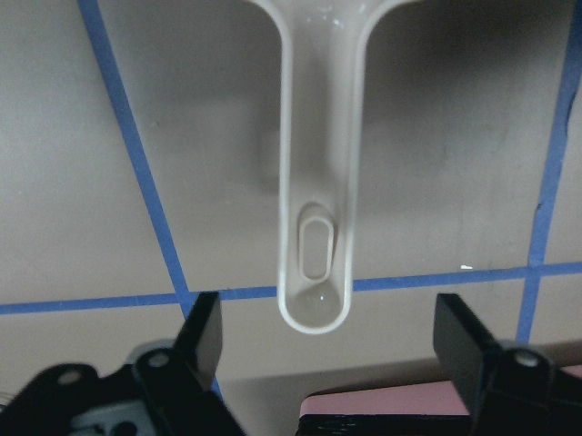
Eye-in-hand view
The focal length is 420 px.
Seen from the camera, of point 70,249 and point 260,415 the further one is point 260,415.
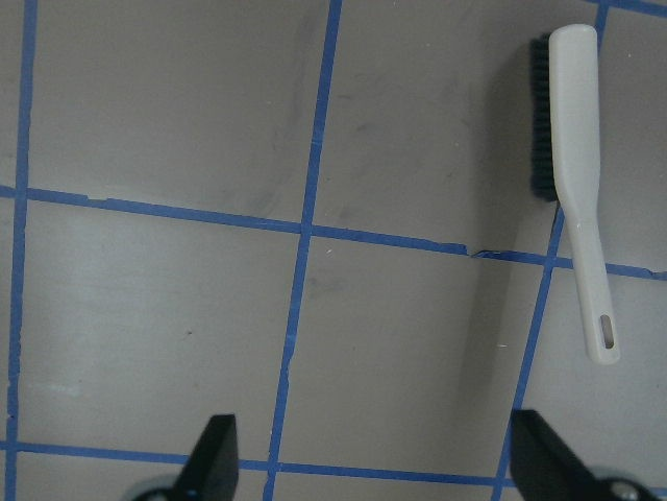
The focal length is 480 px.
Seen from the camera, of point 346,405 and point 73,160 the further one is point 346,405.
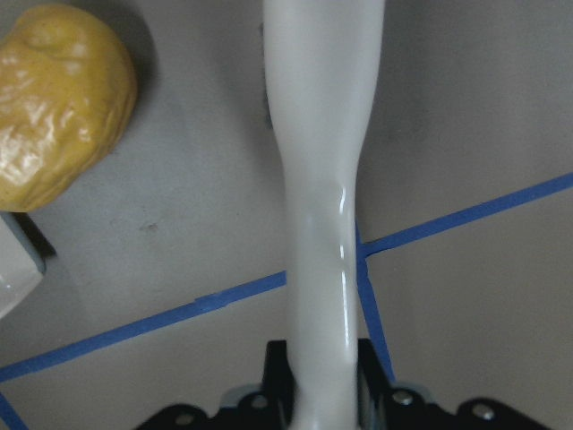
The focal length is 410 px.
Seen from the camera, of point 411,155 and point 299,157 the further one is point 411,155.
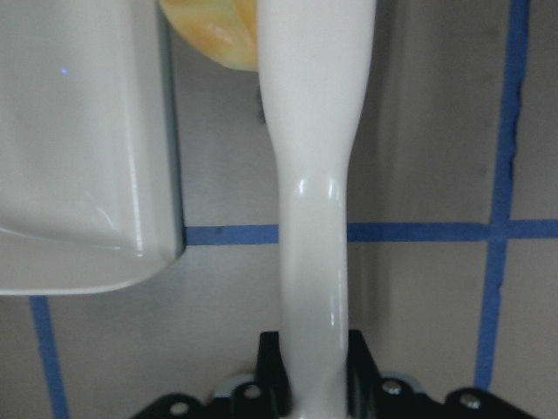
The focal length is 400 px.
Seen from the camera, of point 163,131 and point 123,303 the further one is point 123,303.
